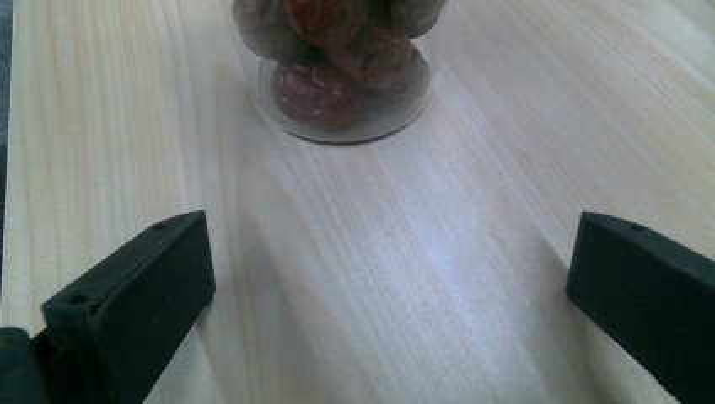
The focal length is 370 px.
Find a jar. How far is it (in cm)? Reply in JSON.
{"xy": [341, 54], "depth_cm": 9.2}
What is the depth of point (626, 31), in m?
0.141
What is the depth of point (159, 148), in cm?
11.7
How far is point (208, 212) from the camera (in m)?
0.107
